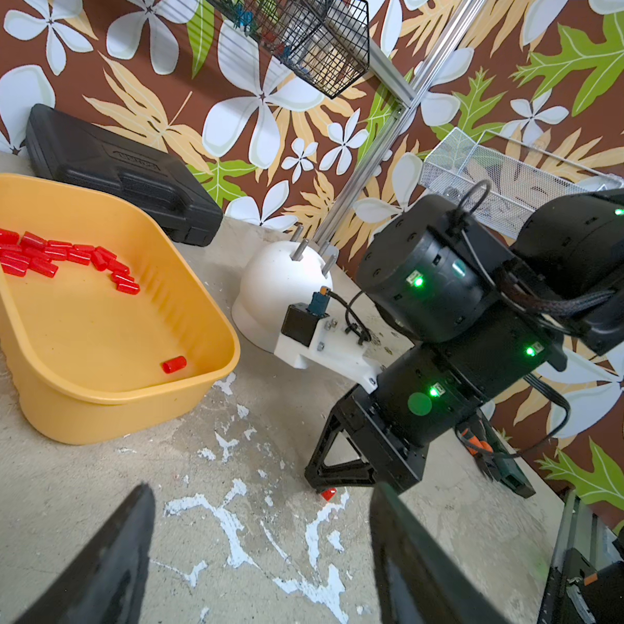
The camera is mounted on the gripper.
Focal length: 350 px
Along the approach vector, what's the offset from the TCP to the yellow tub seen at 88,341, in inches?

7.6in

Tell me which way, left or right, the TCP should go for the yellow tub seen at 88,341.

left

